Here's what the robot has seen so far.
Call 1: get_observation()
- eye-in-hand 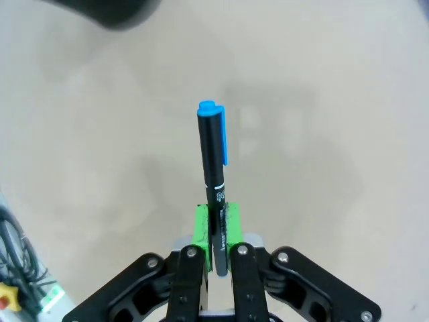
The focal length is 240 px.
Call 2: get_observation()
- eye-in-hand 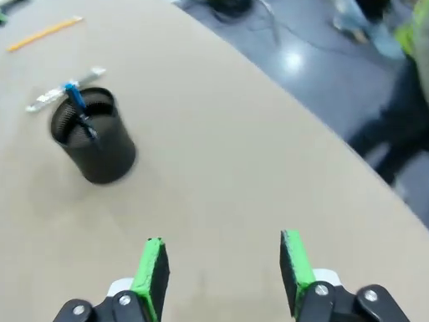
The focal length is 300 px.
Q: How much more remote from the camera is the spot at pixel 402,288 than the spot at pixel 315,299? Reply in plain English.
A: Depth difference is 178mm.
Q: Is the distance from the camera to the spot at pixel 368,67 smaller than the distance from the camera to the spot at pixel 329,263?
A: no
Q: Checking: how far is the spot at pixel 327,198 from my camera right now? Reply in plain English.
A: Roughly 325mm.
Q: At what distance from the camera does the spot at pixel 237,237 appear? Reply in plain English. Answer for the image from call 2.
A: The depth is 306mm.
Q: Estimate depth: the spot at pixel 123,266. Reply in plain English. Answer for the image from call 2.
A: Close to 295mm.
